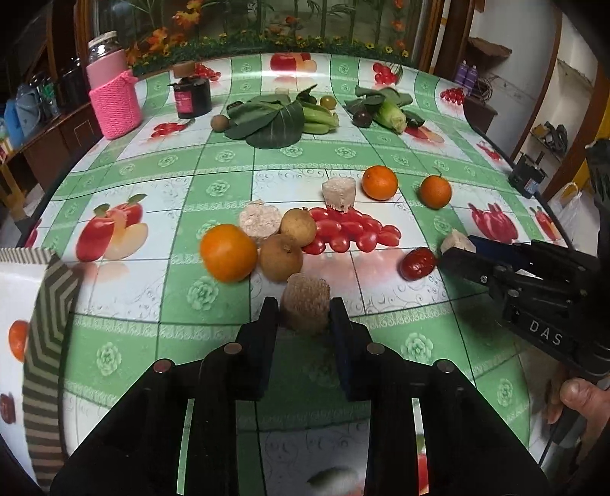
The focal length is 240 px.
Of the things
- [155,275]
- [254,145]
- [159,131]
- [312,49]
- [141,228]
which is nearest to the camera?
[155,275]

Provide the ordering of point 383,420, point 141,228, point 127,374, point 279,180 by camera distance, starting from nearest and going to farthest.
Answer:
point 383,420 → point 127,374 → point 141,228 → point 279,180

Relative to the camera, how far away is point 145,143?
0.241m

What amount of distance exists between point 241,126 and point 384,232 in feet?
0.638

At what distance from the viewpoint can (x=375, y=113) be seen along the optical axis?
293 mm

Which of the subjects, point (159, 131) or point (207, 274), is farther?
point (159, 131)

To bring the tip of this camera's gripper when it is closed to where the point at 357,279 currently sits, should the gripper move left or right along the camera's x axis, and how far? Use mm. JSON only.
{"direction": "right", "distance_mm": 36}

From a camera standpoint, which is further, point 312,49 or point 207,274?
point 312,49

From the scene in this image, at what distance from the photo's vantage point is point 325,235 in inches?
6.53

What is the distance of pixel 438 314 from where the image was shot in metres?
0.135

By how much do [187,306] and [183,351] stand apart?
2.8cm

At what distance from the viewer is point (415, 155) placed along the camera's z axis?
257mm

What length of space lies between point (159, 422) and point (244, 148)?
0.241 m

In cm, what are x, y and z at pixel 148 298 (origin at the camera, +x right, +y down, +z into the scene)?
(-10.0, 3.2, 12.6)

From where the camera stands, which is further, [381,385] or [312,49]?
[312,49]

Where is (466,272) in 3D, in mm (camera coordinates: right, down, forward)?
(106, 15, 125)

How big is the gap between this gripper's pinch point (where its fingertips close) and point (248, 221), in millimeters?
64

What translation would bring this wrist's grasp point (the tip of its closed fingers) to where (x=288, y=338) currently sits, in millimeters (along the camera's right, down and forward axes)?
(-7, 14, -7)

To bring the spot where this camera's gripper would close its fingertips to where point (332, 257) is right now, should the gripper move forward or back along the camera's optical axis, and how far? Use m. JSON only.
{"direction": "forward", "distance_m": 0.026}

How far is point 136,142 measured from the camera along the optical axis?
245 mm

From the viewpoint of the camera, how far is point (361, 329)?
9.2 centimetres

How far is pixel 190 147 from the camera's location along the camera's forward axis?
23.0 cm

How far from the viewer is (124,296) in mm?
125

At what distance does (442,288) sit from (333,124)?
0.699 ft

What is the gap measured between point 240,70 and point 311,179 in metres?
0.348

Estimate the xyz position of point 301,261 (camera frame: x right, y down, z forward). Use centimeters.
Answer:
(-0.1, 0.7, 13.4)

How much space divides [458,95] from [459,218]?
0.453 metres
